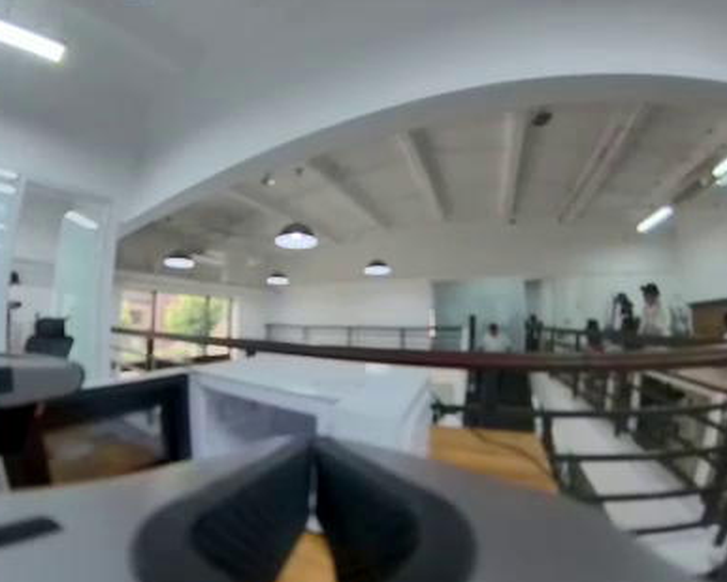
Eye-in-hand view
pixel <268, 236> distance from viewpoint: 5.76 m.
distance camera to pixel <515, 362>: 1.01 m.
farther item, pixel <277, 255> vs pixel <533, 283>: Pixel <277, 255>.
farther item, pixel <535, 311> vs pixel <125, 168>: Pixel <535, 311>.
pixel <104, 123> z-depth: 2.04 m.
